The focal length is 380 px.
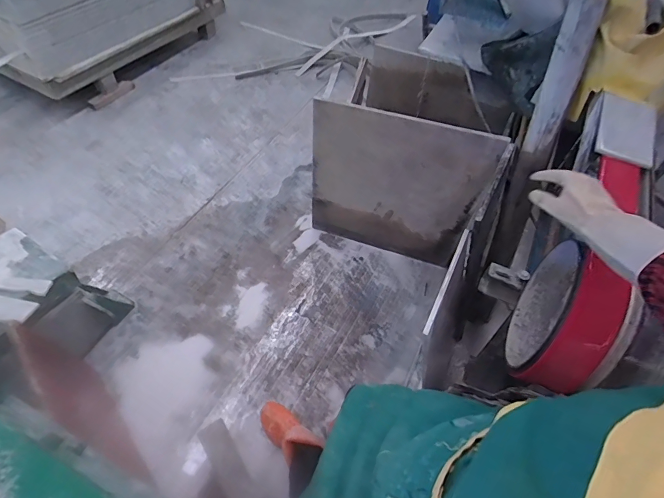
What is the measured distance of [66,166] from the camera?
170.4cm

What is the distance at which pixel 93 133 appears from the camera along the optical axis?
5.999 feet

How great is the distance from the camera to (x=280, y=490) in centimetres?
105.2

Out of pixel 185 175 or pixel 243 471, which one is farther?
pixel 185 175

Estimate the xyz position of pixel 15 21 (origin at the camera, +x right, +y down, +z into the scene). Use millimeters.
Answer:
(-1254, -900, 1508)

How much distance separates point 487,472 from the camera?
0.926 ft

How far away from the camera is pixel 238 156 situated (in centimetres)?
179.0

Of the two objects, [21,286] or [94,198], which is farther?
[94,198]

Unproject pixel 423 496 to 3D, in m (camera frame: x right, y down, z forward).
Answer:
(0.087, 0.236, 0.363)

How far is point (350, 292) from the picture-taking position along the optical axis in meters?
1.407

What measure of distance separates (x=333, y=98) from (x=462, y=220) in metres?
1.240

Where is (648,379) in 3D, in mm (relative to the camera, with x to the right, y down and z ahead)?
(475, 195, 572)

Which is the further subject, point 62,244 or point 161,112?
point 161,112

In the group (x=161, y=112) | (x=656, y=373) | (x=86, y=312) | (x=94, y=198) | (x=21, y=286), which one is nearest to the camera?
(x=656, y=373)

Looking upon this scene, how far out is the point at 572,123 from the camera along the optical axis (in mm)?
1006

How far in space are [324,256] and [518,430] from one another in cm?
122.5

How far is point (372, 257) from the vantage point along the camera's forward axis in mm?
1508

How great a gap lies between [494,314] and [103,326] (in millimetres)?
1279

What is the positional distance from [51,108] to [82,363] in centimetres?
144.2

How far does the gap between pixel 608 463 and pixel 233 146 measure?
1832 mm

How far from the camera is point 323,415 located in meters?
1.159

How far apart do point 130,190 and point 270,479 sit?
1.277 meters

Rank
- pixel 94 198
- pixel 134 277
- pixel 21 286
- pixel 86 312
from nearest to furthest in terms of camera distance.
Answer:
pixel 21 286 < pixel 86 312 < pixel 134 277 < pixel 94 198
